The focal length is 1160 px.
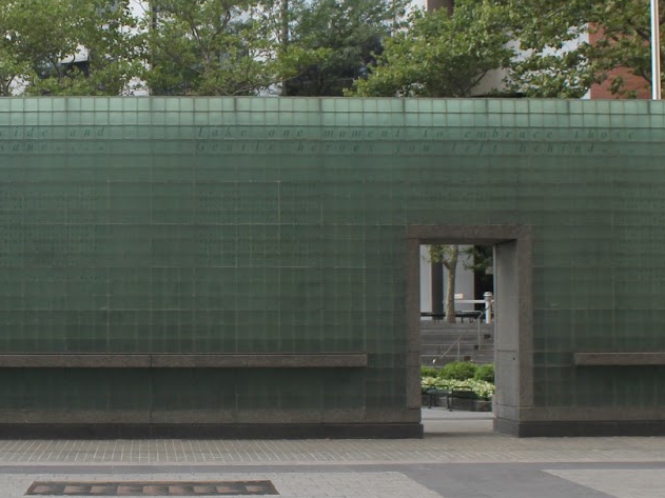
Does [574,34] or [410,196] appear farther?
[574,34]

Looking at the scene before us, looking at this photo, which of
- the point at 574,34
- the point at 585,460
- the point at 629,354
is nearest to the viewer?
the point at 585,460

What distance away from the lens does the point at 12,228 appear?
1791 centimetres

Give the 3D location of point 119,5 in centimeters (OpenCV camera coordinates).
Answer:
(-678, -779, 3643)

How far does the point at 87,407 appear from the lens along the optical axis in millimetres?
17912

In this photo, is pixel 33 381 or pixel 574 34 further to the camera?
pixel 574 34

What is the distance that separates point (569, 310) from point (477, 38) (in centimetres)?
1879

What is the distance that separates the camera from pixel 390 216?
18924mm

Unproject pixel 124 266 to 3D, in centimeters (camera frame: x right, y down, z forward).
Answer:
(-329, 28, 1813)

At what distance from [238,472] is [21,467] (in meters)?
2.86

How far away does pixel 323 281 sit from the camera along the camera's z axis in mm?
18580

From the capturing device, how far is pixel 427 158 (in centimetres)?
1916

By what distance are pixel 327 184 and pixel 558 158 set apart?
3812mm

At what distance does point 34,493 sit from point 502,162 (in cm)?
995

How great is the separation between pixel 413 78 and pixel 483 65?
2.21m

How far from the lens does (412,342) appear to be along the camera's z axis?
1887cm

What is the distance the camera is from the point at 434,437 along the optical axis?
19.4 meters

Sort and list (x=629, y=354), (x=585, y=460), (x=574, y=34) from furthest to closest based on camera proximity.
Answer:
(x=574, y=34) > (x=629, y=354) > (x=585, y=460)

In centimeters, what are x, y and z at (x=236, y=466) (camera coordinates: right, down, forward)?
(-126, 287, 1515)

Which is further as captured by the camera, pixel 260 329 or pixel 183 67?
pixel 183 67

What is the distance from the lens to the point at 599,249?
64.1 feet

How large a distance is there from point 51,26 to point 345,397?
66.4 feet

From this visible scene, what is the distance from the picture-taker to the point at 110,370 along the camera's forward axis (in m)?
18.0
